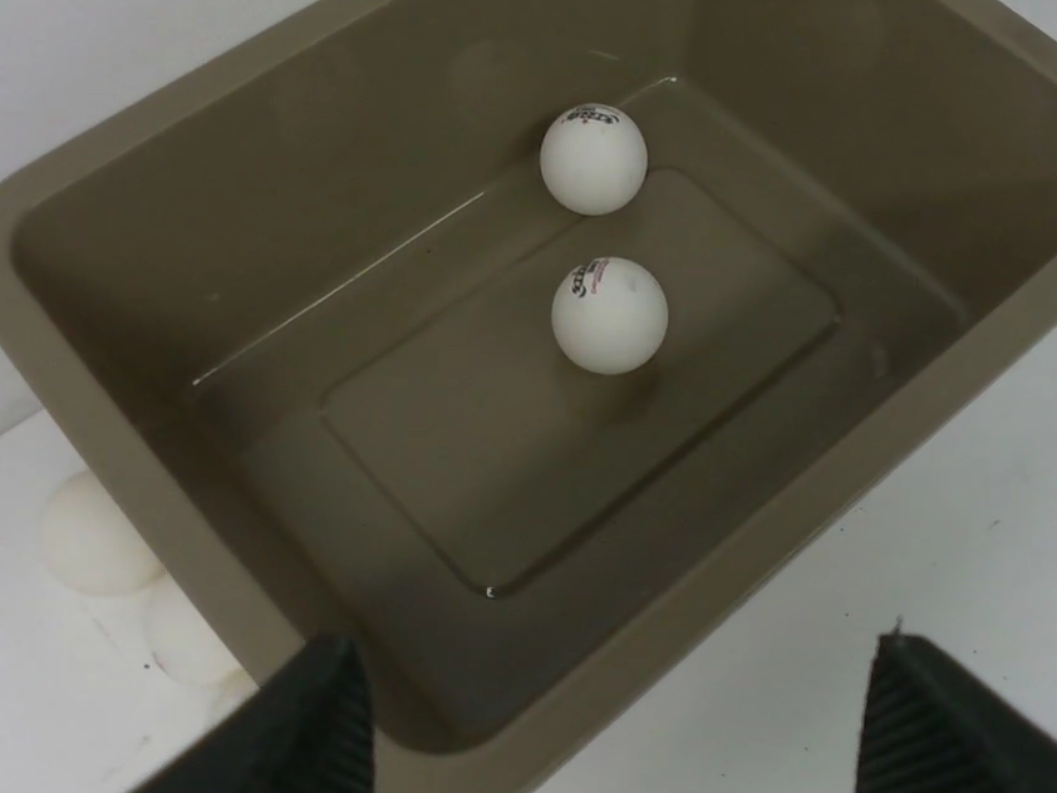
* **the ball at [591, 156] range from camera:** 39.8 cm
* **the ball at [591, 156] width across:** 3.8 cm
